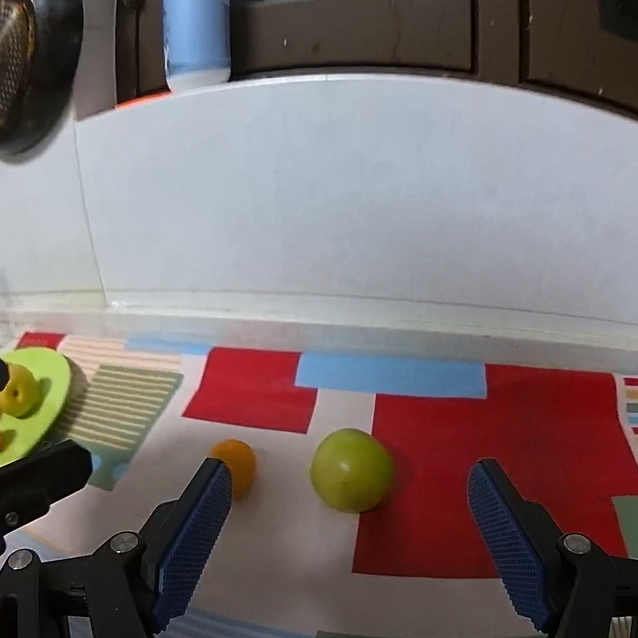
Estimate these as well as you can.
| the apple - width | 1.9 in. |
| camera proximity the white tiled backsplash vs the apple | The apple. |
